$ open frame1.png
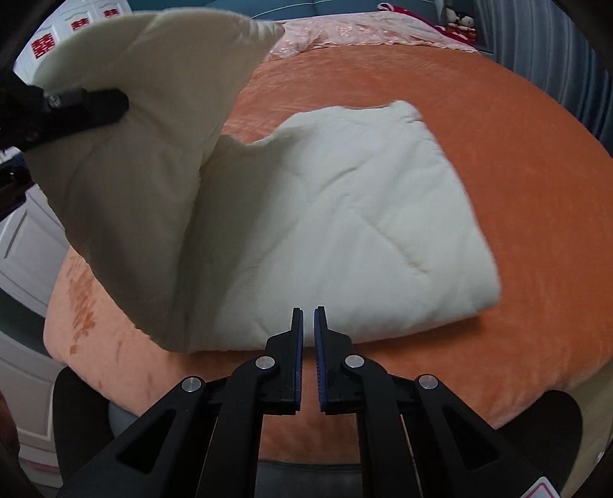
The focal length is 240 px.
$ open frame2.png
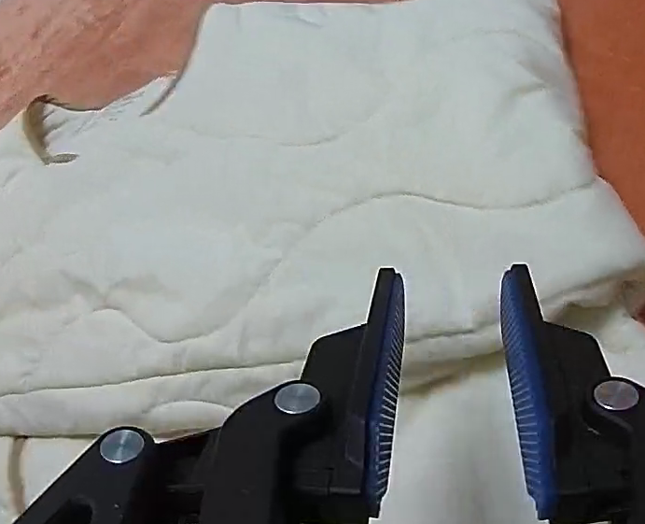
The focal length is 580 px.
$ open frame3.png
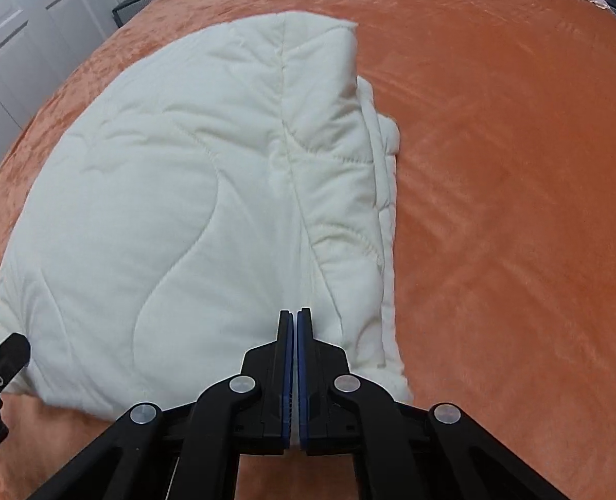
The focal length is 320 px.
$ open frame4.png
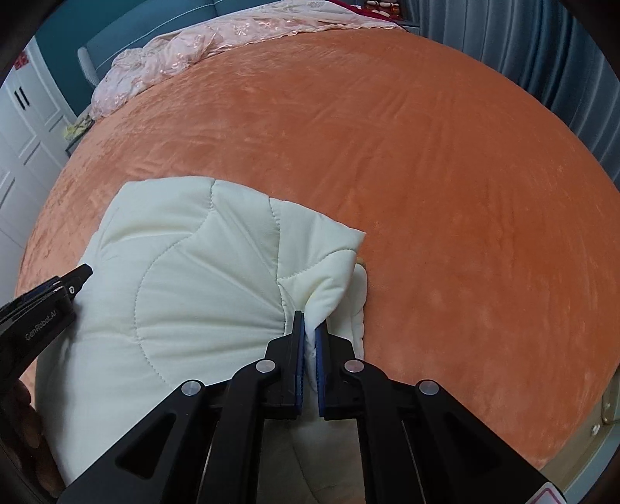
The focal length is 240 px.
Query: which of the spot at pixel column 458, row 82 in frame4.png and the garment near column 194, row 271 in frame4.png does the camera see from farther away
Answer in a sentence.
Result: The spot at pixel column 458, row 82 in frame4.png is more distant.
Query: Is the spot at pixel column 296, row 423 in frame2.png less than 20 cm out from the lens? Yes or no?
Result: yes
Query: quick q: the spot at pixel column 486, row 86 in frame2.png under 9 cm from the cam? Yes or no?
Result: no
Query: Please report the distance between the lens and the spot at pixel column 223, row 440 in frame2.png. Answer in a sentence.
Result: That's 7.7 cm.
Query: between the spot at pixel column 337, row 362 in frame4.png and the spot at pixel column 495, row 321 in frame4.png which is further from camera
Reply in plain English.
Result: The spot at pixel column 495, row 321 in frame4.png, I'd say.
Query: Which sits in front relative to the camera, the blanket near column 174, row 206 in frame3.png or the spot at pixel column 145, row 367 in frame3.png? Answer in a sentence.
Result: The spot at pixel column 145, row 367 in frame3.png is nearer.
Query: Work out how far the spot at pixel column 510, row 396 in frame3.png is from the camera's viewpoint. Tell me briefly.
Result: Roughly 13.8 cm.
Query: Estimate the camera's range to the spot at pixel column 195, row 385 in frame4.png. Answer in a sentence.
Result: The depth is 6.4 cm.
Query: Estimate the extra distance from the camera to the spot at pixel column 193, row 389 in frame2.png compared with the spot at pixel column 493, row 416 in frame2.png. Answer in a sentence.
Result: Depth difference is 5.0 cm.
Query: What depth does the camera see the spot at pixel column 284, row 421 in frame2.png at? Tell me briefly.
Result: 8.0 cm or so.
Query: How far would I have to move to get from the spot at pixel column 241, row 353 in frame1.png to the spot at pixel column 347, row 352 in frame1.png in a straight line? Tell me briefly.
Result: roughly 13.6 cm
